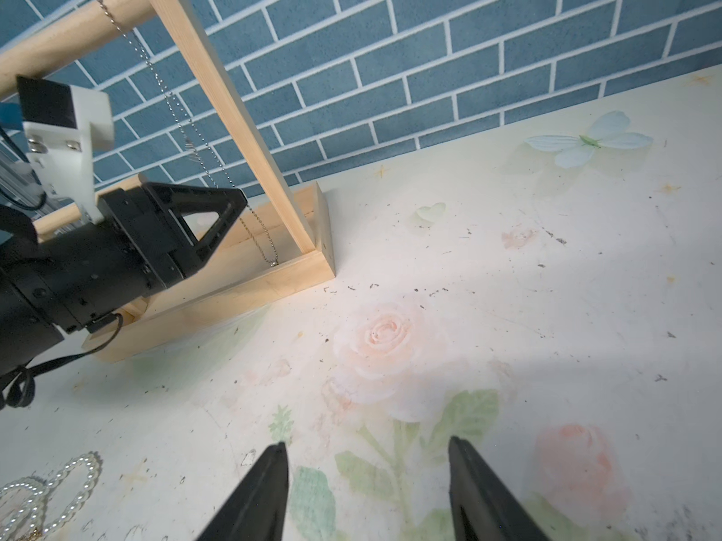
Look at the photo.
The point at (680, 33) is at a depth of 0.363 m.
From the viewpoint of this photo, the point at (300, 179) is 0.574 m away.
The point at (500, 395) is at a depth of 0.206 m.
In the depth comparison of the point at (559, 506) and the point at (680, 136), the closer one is the point at (559, 506).
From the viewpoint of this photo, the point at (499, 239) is 0.302 m away.
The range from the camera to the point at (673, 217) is 0.255 m.
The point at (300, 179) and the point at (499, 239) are 0.390 m apart.
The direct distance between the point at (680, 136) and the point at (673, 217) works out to 0.123 m.
